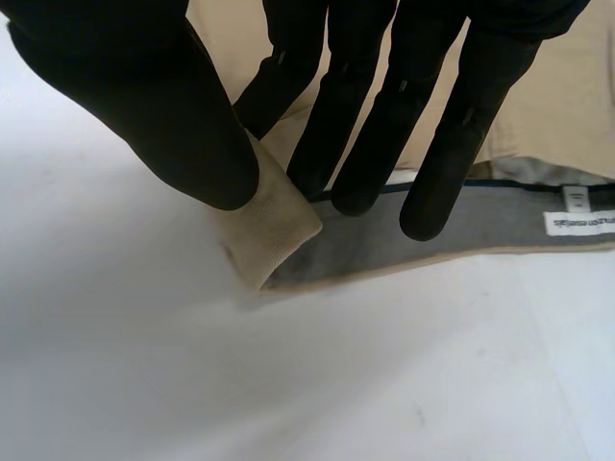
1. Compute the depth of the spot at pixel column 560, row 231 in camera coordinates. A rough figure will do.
Around 10 in.
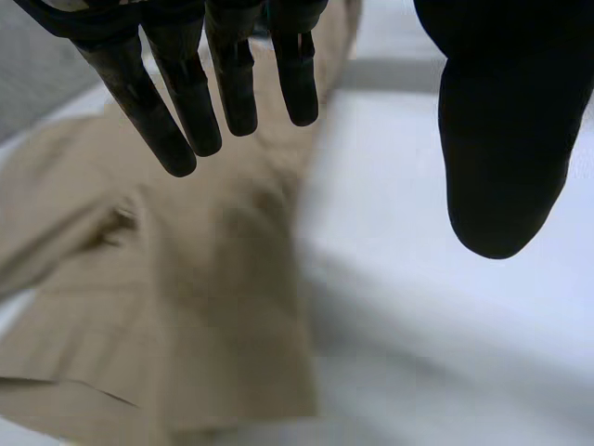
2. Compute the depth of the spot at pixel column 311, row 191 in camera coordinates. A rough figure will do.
Around 12 in.
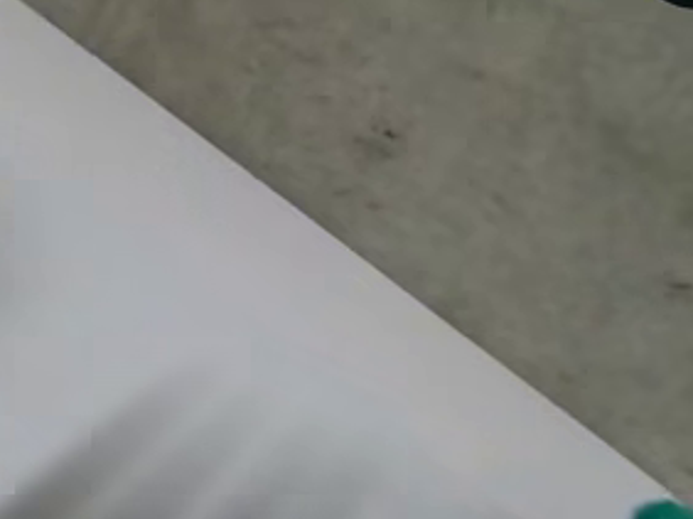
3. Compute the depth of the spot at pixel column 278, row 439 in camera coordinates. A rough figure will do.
Around 16 in.
